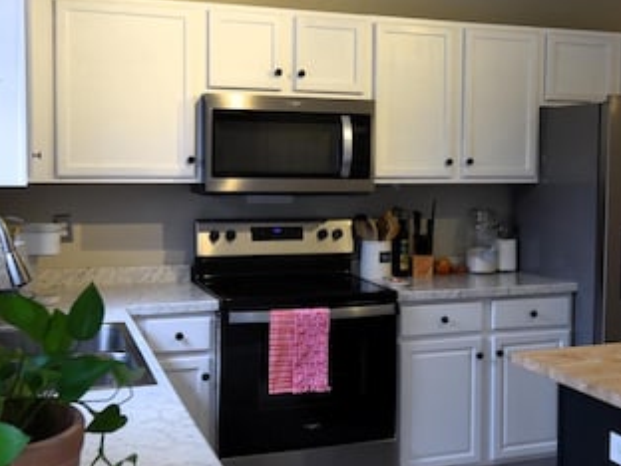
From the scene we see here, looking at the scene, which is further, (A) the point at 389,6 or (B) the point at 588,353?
(A) the point at 389,6

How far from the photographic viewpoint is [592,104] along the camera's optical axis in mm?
3618

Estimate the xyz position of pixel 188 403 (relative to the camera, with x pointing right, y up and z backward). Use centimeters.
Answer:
(-46, -64, -318)

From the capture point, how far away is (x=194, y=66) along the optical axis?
11.1 ft

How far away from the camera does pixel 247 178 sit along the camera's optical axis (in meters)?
3.40

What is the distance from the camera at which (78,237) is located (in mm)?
3619

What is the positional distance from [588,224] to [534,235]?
1.59 ft

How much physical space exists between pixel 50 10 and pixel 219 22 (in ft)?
2.16

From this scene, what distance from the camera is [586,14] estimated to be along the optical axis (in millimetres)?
4373

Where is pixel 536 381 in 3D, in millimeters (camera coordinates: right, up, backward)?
(1017, -665, -3698)

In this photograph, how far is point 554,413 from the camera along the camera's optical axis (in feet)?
12.3

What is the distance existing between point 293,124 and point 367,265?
2.57 feet

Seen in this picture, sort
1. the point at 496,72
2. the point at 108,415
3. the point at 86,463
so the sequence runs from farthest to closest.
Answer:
the point at 496,72, the point at 86,463, the point at 108,415

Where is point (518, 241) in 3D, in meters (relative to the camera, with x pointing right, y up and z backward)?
(1.05, -0.04, -4.14)

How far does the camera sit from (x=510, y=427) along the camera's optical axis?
3.68m

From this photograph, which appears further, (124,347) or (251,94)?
(251,94)

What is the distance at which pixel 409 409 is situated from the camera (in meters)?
3.51

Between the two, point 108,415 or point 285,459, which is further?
point 285,459

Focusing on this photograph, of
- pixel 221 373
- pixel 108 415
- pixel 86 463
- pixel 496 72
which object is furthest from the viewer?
pixel 496 72

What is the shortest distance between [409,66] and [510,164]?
69cm

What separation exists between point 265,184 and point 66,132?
806 millimetres

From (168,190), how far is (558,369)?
2117 millimetres

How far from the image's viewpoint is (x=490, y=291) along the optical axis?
11.7ft
